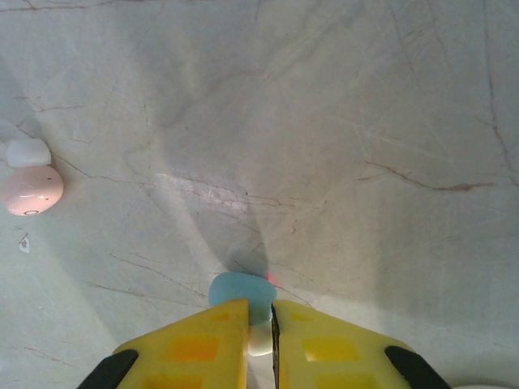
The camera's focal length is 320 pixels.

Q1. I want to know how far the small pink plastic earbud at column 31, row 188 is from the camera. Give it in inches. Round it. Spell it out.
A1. Four inches

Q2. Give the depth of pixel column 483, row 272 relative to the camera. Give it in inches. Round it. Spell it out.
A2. Three inches

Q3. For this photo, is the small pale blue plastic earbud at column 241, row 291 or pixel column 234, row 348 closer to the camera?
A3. Pixel column 234, row 348

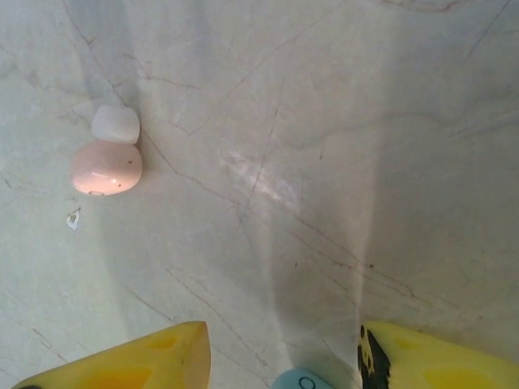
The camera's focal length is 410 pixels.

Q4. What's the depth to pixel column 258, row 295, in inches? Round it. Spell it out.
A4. Four inches

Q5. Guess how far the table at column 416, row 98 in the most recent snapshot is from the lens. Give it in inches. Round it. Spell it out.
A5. Three inches

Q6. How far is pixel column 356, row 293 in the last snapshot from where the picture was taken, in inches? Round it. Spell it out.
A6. Four inches

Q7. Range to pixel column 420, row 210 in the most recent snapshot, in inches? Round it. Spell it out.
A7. Three inches

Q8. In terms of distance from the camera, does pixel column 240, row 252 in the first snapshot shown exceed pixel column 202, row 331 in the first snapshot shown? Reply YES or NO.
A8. YES

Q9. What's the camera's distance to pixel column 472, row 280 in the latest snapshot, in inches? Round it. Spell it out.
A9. Three inches

